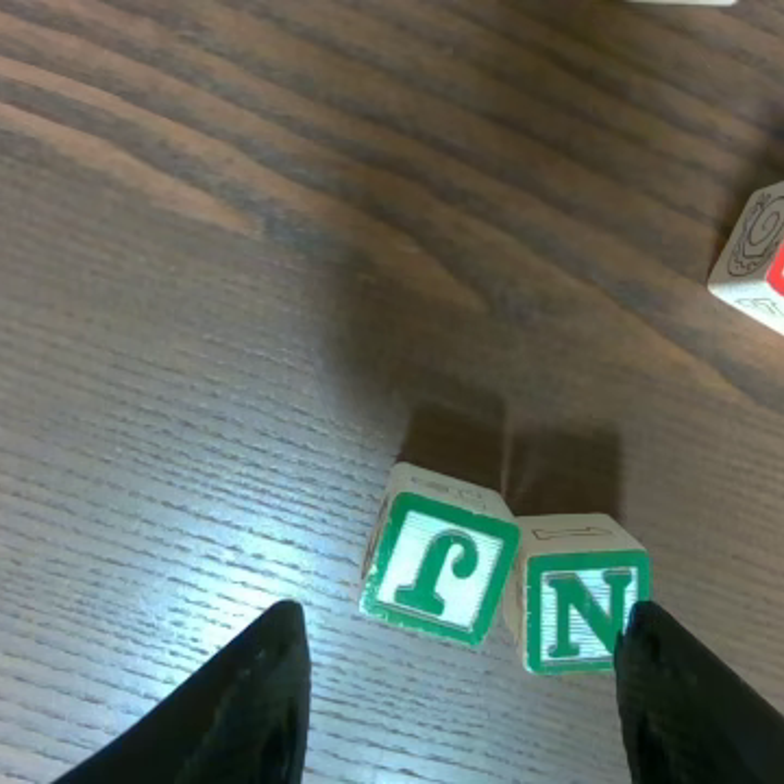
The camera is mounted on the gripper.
width of the cube at (445, 536) ... 1.2 in
